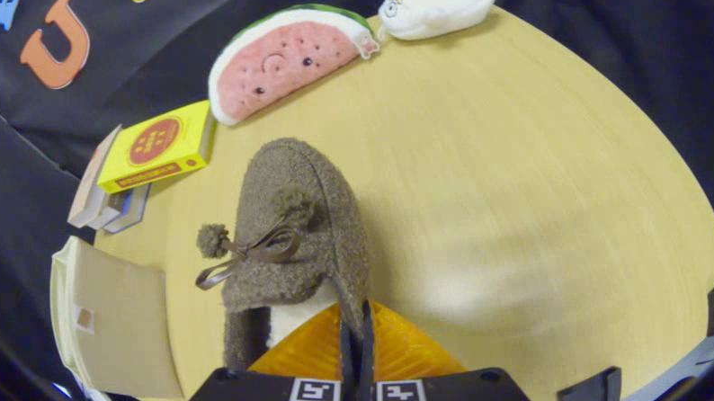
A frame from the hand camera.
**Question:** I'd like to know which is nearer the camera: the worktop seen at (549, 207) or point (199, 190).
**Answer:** the worktop seen at (549, 207)

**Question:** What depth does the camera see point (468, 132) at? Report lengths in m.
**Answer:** 0.282 m

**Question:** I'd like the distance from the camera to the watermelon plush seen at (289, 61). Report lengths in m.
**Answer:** 0.378 m

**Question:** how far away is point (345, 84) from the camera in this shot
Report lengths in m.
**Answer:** 0.399 m

